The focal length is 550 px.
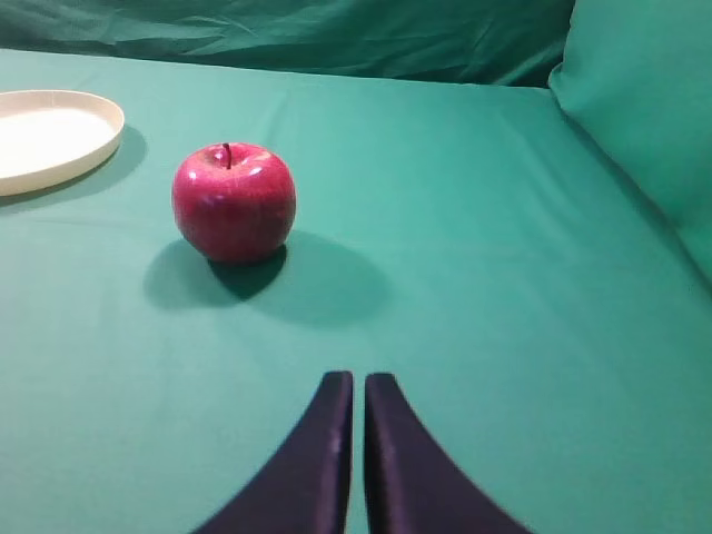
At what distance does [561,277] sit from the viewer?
0.376 m

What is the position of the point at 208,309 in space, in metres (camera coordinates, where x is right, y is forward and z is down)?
(-0.090, 0.338, 0.032)

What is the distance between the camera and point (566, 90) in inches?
23.68

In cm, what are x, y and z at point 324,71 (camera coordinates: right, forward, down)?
(-3.9, 71.2, -24.1)

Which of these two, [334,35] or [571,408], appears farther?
[334,35]

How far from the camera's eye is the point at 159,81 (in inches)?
24.90

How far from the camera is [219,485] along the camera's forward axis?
0.814 feet

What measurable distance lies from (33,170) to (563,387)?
1.309 ft

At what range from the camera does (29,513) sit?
23.5cm

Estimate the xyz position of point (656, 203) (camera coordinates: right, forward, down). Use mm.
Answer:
(233, 428, -42)

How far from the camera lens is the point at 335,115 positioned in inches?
22.85

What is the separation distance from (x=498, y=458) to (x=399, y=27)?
1.836ft

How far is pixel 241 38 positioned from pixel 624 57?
1.465ft

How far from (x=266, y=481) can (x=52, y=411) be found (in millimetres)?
247

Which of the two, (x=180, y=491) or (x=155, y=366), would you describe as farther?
(x=155, y=366)

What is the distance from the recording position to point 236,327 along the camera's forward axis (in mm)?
327

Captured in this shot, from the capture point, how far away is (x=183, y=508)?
0.239 metres

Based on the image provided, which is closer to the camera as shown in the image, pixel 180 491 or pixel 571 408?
pixel 180 491

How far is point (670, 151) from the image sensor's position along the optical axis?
0.410 m

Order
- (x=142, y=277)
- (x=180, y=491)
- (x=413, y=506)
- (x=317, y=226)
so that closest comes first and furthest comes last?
(x=413, y=506)
(x=180, y=491)
(x=142, y=277)
(x=317, y=226)

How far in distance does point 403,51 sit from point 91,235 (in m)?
0.457

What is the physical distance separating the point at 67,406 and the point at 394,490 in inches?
10.11

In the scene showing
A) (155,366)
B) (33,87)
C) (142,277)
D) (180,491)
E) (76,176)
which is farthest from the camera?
(33,87)
